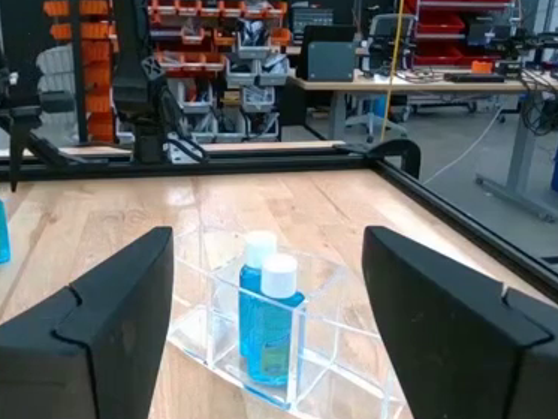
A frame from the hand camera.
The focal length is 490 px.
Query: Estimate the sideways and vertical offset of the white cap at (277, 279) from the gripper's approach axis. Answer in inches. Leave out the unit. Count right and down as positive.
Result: [0.9, 4.7]
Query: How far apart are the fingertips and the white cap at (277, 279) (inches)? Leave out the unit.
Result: 7.9
